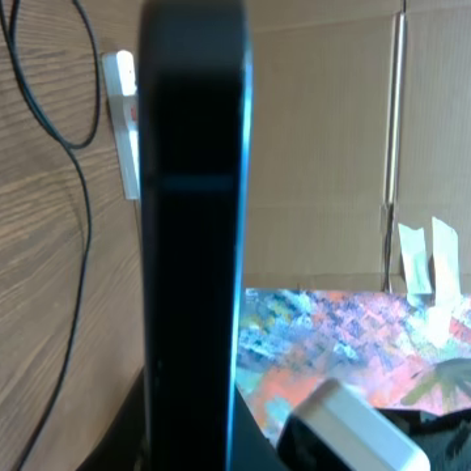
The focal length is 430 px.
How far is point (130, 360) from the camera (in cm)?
64.4
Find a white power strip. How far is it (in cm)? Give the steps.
Location: (119, 67)
Opposite edges: (117, 53), (129, 199)
Size in the image = √((129 − 117)² + (199 − 53)²) = 146 px
Physical size ≈ 20.1 cm
Distance from the camera = focal length × physical size ÷ size in the image = 430 × 20.1 ÷ 146 = 59.2 cm
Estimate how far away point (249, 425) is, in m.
0.066
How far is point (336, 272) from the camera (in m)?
1.017
